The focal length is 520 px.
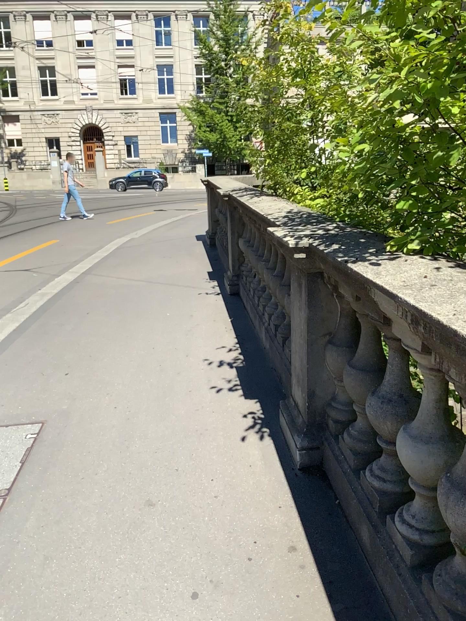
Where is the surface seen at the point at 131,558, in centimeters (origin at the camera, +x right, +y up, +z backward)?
(-37, -91, -189)

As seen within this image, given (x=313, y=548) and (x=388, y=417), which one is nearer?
(x=388, y=417)

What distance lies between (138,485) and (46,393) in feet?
4.30

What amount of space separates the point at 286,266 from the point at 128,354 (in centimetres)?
173

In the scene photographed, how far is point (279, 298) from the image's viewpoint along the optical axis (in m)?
3.34

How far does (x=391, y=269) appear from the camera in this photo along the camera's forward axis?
1503mm

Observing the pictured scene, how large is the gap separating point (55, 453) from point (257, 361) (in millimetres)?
1567

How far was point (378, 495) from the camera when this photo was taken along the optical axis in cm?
179

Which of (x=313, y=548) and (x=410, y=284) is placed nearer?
(x=410, y=284)

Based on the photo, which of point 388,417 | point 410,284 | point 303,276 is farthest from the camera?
point 303,276

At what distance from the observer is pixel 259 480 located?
2309 millimetres

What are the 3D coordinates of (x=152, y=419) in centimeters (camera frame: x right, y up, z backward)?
(-45, -62, -291)

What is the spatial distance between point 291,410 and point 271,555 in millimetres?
848

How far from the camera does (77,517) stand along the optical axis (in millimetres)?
2135

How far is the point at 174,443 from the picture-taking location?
8.66ft

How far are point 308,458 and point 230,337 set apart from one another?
2017 mm

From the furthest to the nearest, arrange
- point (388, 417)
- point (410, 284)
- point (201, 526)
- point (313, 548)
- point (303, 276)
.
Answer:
point (303, 276) → point (201, 526) → point (313, 548) → point (388, 417) → point (410, 284)

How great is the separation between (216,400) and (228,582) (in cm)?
142

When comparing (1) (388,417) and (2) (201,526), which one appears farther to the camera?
(2) (201,526)

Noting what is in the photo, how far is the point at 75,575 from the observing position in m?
1.83

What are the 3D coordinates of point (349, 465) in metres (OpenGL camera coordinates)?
(0.45, -0.62, -2.04)

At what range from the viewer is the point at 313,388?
2.38 meters

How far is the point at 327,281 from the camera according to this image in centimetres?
222
